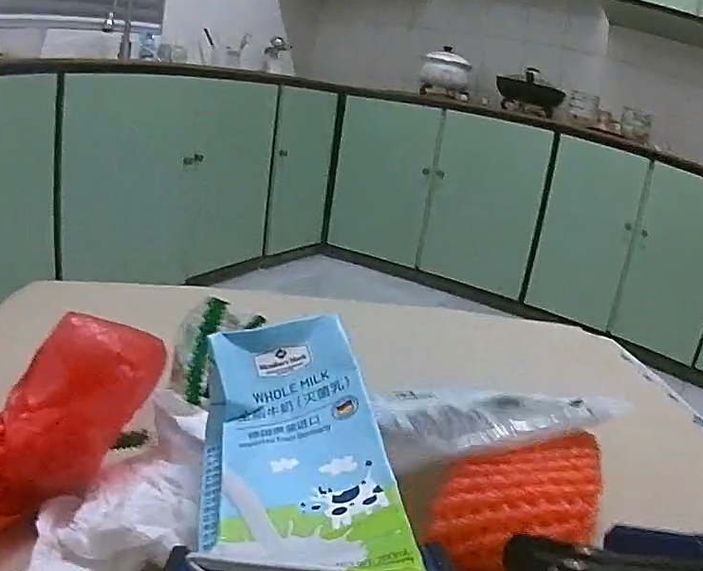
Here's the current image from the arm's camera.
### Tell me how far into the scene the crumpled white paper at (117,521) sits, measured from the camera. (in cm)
Looks like 17.1 cm.

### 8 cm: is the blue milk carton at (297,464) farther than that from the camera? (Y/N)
Y

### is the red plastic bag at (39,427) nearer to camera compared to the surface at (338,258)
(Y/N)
Y

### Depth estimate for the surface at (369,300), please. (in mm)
2091 mm.

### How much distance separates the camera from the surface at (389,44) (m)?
Maybe 2.745 m.

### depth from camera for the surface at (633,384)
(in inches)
It's roughly 16.6 in from the lens.

